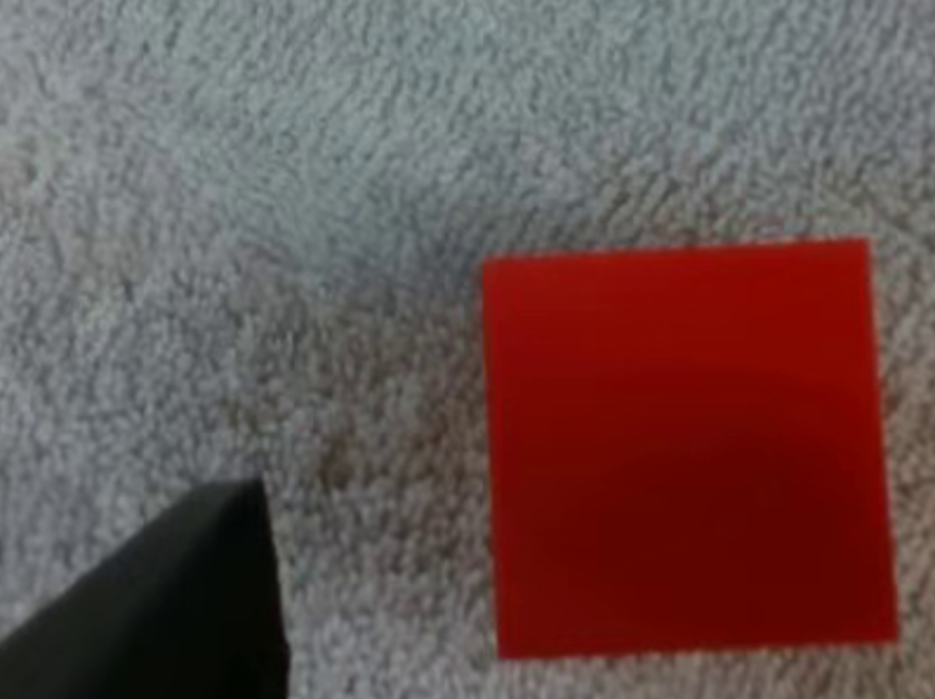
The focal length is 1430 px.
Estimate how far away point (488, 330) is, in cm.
14.1
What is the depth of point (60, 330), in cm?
18.0
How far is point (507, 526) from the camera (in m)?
0.138
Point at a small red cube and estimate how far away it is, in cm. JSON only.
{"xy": [688, 445], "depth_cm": 13.8}
